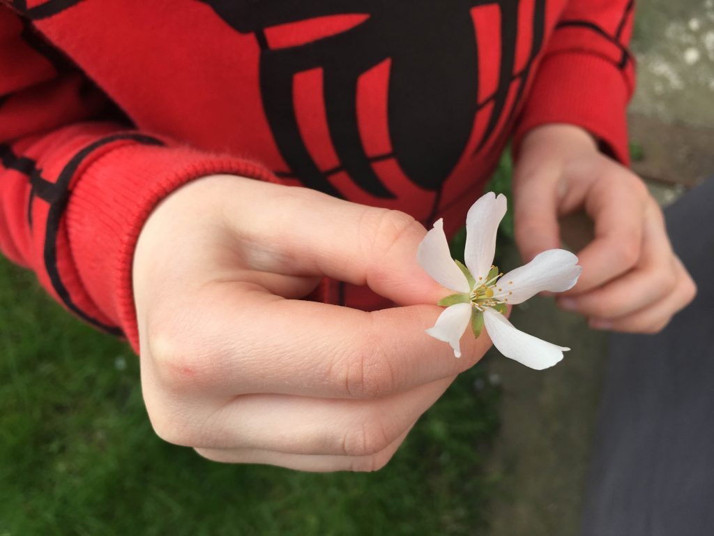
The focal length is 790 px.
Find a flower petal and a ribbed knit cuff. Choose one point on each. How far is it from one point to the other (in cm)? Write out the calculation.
Flower petal: at (540, 276), depth ≈ 17.4 cm
Ribbed knit cuff: at (125, 215), depth ≈ 18.7 cm
Gap across the image ≈ 9.6 cm
Depth gap = 18.7 − 17.4 = 1.3 cm
Straight-line distance = √(gap across the image² + depth gap²) = √(9.6² + 1.3²) = 9.7 cm
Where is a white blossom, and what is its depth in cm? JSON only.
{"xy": [493, 285], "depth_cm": 18.1}
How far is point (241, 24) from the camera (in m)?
0.204
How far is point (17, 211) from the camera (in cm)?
21.8
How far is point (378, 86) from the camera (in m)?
0.228
